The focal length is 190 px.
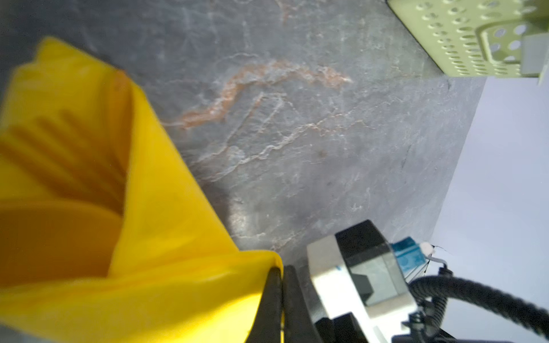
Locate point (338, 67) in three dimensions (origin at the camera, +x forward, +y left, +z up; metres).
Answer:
(0.132, -0.041, 0.065)

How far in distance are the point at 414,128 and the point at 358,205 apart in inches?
4.94

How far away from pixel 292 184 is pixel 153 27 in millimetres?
102

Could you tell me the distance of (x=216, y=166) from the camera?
97 millimetres

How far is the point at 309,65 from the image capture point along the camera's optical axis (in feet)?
0.382

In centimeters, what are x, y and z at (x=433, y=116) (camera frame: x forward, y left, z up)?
(27.5, -22.2, 6.9)

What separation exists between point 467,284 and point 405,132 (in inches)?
6.74

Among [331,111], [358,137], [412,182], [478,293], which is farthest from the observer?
[412,182]

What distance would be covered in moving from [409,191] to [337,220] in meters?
0.180

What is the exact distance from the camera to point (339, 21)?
12.2 cm

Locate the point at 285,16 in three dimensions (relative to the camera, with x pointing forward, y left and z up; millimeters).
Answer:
(100, -4, 73)

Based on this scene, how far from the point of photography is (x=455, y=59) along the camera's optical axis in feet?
0.653

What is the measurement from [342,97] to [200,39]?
102mm

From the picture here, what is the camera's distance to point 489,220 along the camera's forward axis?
469 millimetres

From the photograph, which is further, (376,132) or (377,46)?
(376,132)

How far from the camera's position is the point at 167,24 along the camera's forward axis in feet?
0.236

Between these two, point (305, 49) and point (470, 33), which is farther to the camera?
point (470, 33)

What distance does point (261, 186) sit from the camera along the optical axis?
0.388 ft

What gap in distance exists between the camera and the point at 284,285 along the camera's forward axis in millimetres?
78

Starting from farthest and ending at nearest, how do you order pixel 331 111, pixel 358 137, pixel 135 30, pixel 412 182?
pixel 412 182 → pixel 358 137 → pixel 331 111 → pixel 135 30

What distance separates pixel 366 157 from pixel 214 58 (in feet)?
0.512

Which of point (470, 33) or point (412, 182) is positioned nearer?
point (470, 33)

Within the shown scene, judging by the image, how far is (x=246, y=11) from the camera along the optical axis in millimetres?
87
